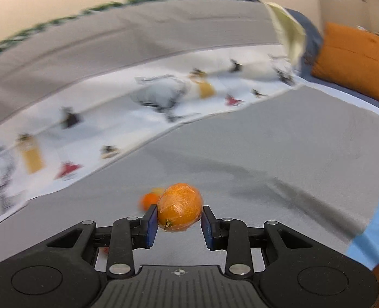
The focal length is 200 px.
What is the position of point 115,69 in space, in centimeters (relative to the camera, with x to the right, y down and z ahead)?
(-22.6, -26.4, 56.1)

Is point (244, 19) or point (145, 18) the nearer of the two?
point (145, 18)

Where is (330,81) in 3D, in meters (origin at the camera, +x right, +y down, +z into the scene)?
(0.798, -0.415, 0.891)

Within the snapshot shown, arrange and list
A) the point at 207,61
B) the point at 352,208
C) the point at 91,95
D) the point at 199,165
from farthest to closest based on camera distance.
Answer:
the point at 207,61 > the point at 91,95 > the point at 199,165 > the point at 352,208

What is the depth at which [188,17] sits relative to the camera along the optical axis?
626 mm

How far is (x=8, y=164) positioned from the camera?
453mm

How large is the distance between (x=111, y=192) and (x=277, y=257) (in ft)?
1.357

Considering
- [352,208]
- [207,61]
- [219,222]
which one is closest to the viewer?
[219,222]

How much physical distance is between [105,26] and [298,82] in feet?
2.930

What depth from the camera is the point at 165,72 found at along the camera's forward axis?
63.3cm

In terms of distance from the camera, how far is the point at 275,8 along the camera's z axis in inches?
30.68

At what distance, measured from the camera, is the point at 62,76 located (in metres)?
0.489

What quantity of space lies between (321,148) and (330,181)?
0.410 feet

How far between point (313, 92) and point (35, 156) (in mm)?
1105

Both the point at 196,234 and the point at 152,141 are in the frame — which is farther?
the point at 152,141

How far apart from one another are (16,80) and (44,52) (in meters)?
0.123

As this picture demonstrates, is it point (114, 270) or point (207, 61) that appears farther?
point (207, 61)

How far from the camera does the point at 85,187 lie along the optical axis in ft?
1.472

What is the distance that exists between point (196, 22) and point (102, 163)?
23.27 inches

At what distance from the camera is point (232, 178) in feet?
1.298

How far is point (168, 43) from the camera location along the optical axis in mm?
614

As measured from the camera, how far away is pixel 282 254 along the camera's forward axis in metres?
0.062

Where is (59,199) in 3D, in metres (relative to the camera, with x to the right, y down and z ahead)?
(-0.317, 0.110, 0.416)
